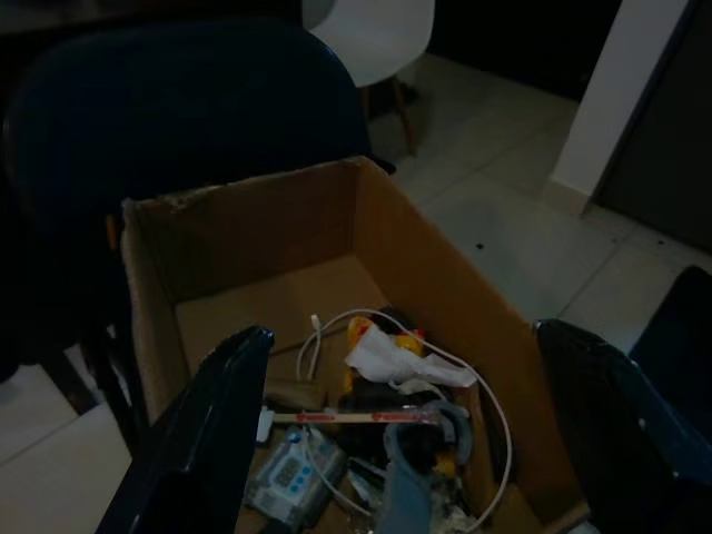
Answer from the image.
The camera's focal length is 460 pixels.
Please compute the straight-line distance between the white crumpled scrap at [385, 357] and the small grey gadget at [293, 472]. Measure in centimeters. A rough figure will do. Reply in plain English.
The white crumpled scrap at [385, 357] and the small grey gadget at [293, 472] are 15 centimeters apart.
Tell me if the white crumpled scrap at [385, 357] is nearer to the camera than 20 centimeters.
no
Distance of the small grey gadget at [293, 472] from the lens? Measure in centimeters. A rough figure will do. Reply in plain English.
The camera sees the small grey gadget at [293, 472] at a depth of 44 centimeters.
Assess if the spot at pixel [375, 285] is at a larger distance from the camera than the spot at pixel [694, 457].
yes
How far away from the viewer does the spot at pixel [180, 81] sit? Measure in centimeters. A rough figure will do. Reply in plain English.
Relative to the camera, the spot at pixel [180, 81] sits at a depth of 51 centimeters.
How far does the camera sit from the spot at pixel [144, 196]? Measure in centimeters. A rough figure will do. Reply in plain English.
The picture puts the spot at pixel [144, 196] at a depth of 52 centimeters.
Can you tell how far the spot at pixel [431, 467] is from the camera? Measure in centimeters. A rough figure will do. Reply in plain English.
The camera's distance to the spot at pixel [431, 467] comes out to 43 centimeters.
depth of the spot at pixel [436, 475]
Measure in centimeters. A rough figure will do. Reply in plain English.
The distance from the camera to the spot at pixel [436, 475] is 43 centimeters.
